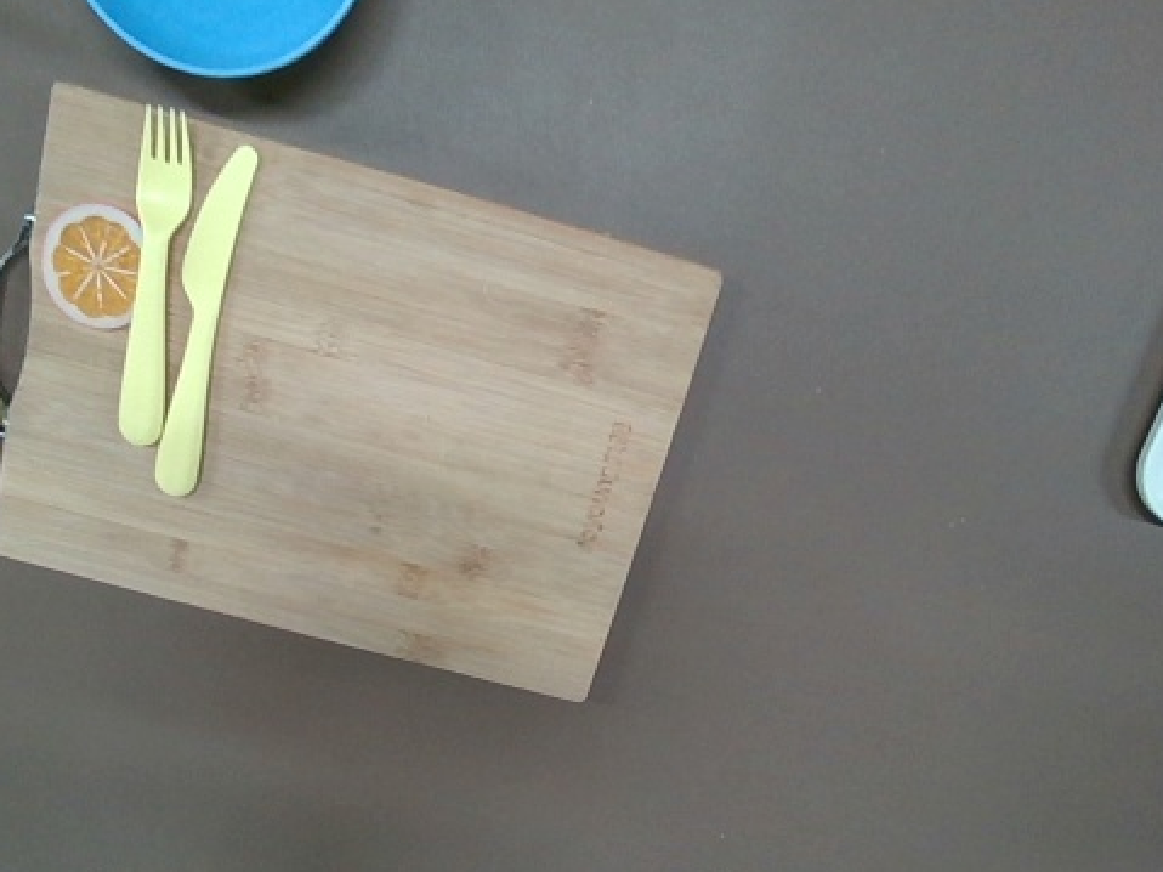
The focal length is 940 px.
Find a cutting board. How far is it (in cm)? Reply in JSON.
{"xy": [452, 375], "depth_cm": 46.8}
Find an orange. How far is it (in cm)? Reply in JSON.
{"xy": [95, 239], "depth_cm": 44.7}
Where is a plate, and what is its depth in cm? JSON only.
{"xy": [210, 10], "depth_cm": 41.9}
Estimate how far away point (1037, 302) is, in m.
0.472
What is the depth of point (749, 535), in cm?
50.4
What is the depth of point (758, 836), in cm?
55.3
